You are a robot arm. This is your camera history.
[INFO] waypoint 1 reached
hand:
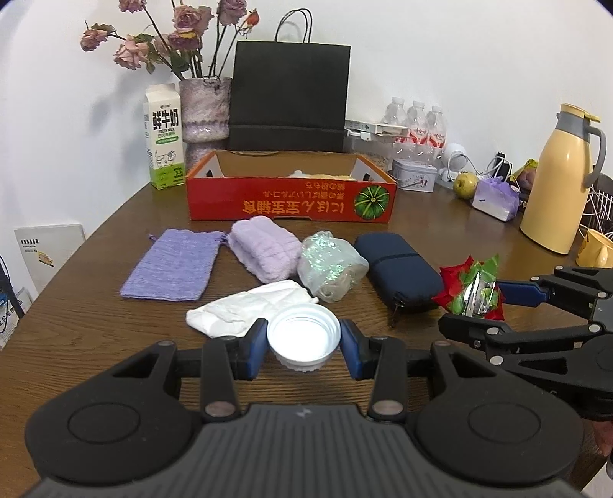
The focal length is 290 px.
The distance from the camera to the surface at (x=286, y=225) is 426 mm.
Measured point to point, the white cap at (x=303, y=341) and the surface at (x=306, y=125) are 540 mm apart.
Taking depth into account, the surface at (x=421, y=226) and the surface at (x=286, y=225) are 227 mm apart.
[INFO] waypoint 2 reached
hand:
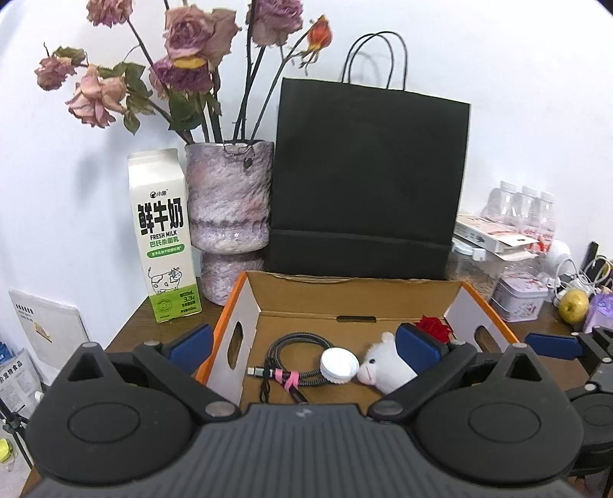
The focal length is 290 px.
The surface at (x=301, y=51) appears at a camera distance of 194 mm.
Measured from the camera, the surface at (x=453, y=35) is 332 mm away.
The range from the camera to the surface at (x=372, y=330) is 382 mm.
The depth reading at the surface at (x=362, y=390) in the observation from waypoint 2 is 277 mm.
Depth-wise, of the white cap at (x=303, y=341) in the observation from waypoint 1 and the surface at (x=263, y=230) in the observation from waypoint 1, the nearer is the white cap at (x=303, y=341) in the observation from waypoint 1.
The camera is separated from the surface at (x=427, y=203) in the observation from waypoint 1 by 576 mm.
